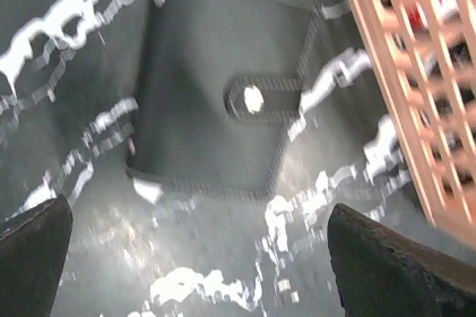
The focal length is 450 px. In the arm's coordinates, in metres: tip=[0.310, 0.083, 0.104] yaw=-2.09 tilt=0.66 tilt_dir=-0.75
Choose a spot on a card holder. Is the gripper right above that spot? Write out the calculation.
Card holder: at (228, 41)
Where the gripper would land: (170, 153)
Error right in the image ~ 0.032 m
Error up in the image ~ 0.057 m
Image right, in the arm's axes = (cos(yaw), sin(yaw)) = (cos(-2.09), sin(-2.09)) = (-0.496, -0.868)
Image up, in the arm's axes = (-sin(yaw), cos(yaw)) = (0.868, -0.496)
Move = error right * image right + error up * image up = 0.032 * (-0.496, -0.868) + 0.057 * (0.868, -0.496) = (0.034, -0.056) m
Target = tip + move = (0.310, 0.083) + (0.034, -0.056) = (0.344, 0.027) m
Length of the move = sqrt(0.034**2 + (-0.056)**2) = 0.066 m
Lined up (within 0.02 m)? 0.066 >= 0.02, so no
